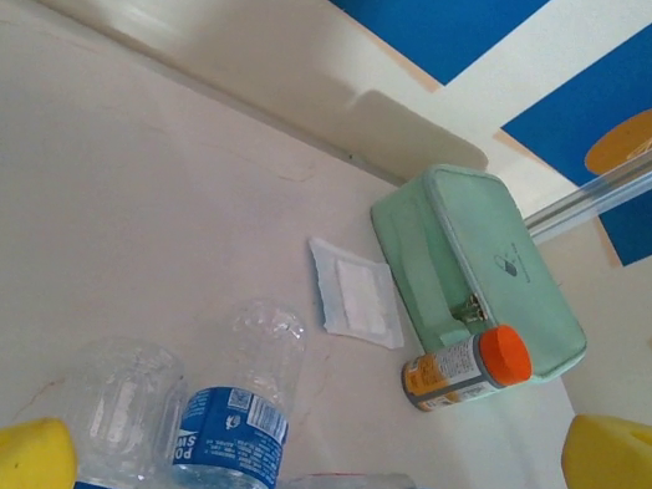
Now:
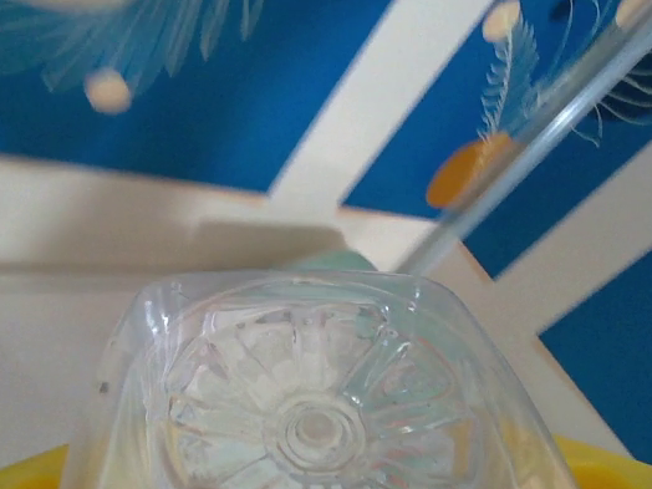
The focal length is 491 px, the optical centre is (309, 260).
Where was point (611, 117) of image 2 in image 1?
out of view
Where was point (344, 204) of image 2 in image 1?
[503, 129]
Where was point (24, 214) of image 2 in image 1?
[217, 8]
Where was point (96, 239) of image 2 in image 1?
[267, 68]
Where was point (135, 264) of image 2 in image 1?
[288, 114]
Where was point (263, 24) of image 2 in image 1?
out of view
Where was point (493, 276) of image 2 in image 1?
[624, 261]
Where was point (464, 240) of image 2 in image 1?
[600, 215]
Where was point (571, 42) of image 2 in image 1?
out of view
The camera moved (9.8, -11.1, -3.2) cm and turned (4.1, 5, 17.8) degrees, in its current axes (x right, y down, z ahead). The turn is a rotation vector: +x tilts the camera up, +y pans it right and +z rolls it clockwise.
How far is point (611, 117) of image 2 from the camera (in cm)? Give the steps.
Same point in image 1: out of view, so can't triangulate
Estimated depth: about 70.6 cm
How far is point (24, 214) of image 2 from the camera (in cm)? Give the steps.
Same point in image 1: (217, 8)
Lens distortion: small
Corrected for the turn = (217, 8) rotated by (-4.1, -5, -17.8) degrees = (108, 90)
Shift in y = 90 - 214 = -124 px
Pixels from centre = 90 - 260 = -170 px
Depth = (focal length * move down - pixels from centre * move ahead) / shift = (491 * (-11.1) - (-170) * (-3.2)) / (-124) = (-5450.1 - 544) / (-124) = -5994.1 / (-124) = 48.3 cm
